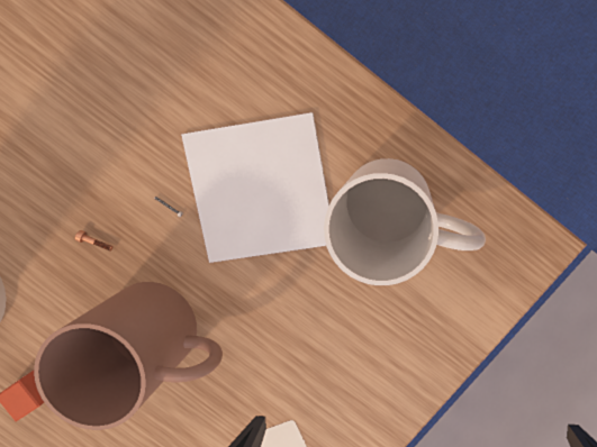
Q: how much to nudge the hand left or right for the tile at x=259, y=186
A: left 4 inches
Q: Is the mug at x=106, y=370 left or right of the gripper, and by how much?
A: left 9 inches
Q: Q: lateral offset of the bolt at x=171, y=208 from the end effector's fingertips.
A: left 7 inches
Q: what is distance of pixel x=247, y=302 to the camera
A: 19 inches
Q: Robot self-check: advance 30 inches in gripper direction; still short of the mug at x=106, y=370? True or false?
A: false
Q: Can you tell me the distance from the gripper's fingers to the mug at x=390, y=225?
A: 12 inches
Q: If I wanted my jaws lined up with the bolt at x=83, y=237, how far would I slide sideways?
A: left 10 inches
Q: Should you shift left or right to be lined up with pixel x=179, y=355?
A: left
